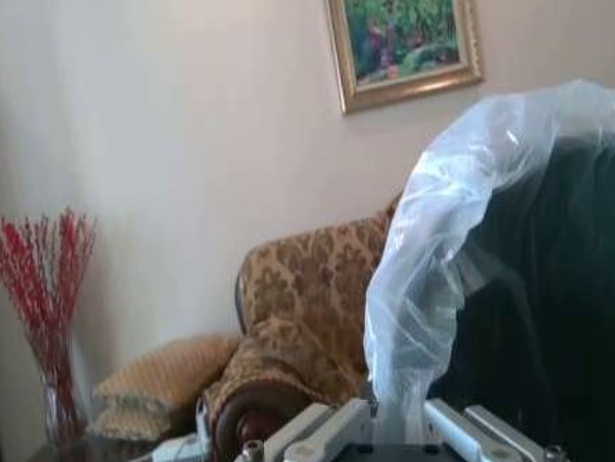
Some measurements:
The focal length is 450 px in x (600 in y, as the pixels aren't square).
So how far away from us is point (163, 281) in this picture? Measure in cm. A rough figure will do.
Estimated at 230 cm.
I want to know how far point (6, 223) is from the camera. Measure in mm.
Estimated at 2251 mm.
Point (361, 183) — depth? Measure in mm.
The depth is 2401 mm.
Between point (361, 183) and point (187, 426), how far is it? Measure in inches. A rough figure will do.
My estimate is 49 in.
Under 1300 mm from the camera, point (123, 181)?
nope
